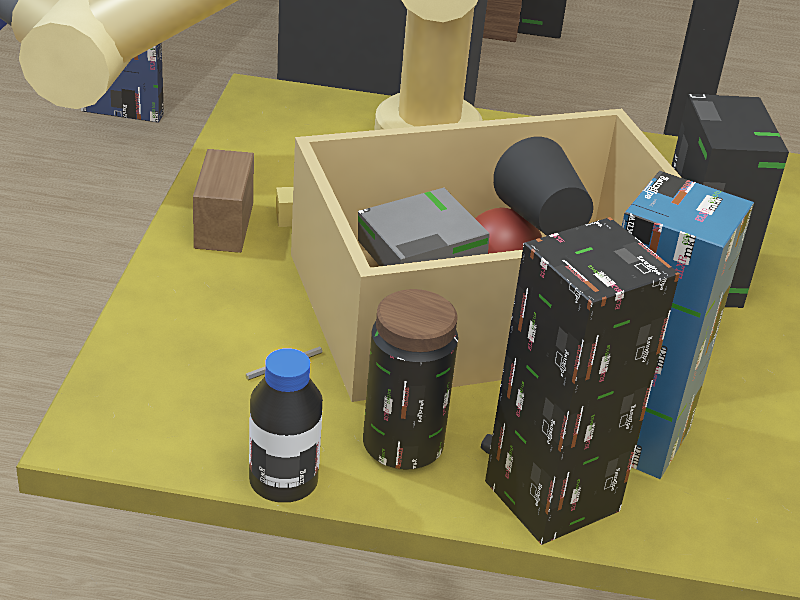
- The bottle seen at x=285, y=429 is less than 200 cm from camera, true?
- Yes.
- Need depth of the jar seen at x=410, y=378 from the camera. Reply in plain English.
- That's 91.7 cm.
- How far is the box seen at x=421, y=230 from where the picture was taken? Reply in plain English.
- I'd estimate 105.2 cm.
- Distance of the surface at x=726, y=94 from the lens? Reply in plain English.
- Approximately 341.8 cm.
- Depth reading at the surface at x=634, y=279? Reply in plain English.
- Roughly 82.2 cm from the viewpoint.
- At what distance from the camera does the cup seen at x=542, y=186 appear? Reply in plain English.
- About 106.9 cm from the camera.
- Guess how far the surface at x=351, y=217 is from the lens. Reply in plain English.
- It's roughly 116.5 cm from the lens.
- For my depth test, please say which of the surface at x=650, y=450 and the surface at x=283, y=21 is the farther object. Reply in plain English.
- the surface at x=283, y=21
